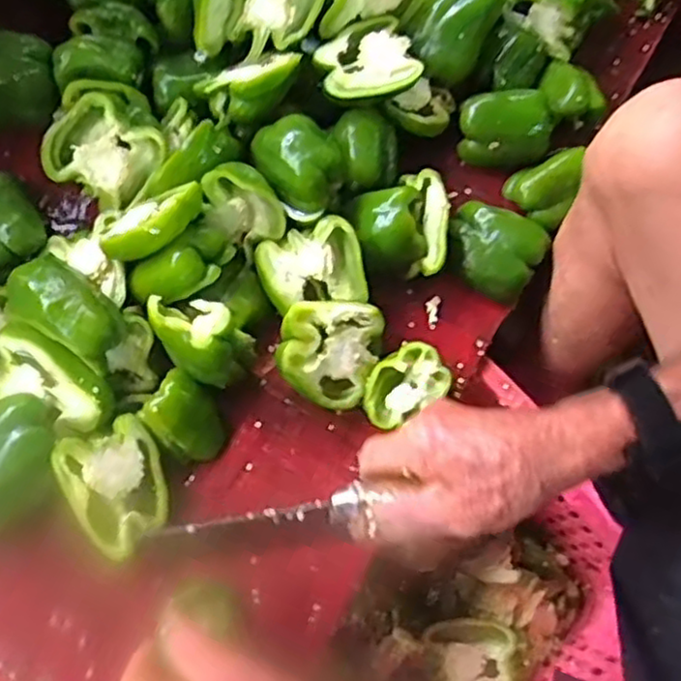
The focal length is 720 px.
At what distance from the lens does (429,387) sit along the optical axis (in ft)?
1.829

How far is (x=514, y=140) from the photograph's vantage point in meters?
0.609

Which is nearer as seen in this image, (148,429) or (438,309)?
(148,429)

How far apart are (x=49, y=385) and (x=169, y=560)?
0.157 metres

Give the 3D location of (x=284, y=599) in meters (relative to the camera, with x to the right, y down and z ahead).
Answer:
(-0.041, 0.191, 0.527)

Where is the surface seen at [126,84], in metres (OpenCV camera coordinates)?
(-0.179, -0.213, 0.596)

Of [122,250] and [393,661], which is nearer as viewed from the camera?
[122,250]

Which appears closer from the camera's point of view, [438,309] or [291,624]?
[291,624]

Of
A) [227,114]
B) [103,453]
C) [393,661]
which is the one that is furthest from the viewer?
[393,661]

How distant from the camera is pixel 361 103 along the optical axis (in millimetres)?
597

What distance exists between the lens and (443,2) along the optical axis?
61.2 centimetres

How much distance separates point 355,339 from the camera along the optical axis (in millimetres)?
547

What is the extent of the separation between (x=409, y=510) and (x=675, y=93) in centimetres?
29.3

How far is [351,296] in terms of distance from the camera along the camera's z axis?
1.851 feet

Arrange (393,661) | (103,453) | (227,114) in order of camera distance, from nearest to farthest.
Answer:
(103,453) < (227,114) < (393,661)

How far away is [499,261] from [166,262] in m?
0.263

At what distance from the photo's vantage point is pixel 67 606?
52.8 centimetres

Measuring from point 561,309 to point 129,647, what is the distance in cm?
41.6

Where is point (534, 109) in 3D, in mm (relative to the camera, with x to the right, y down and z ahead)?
(167, -199, 617)

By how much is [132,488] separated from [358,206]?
27.9cm

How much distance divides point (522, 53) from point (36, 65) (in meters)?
0.414

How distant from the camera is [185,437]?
544 millimetres

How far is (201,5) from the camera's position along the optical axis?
0.583 m
